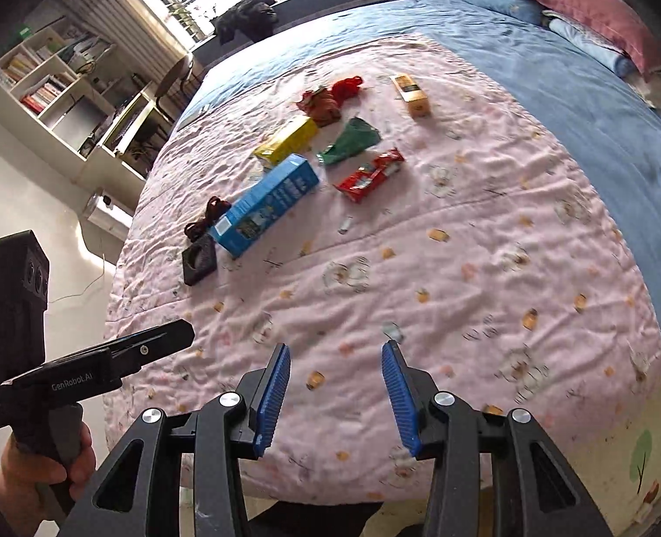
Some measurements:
<question>Which is closer to the camera if you compare the point at (228, 186) and the point at (158, 366)?</question>
<answer>That's the point at (158, 366).</answer>
<question>Is the point at (317, 168) farther from the camera than the point at (310, 394), or is it the other way around?</question>
<answer>Looks like the point at (317, 168).</answer>
<question>What distance separates the point at (441, 339) from the camera?</question>
<answer>I'd say 252 mm.</answer>
<question>Which of the two, the point at (415, 350) or the point at (137, 382), is further from the camera?</question>
<answer>Farther: the point at (137, 382)</answer>
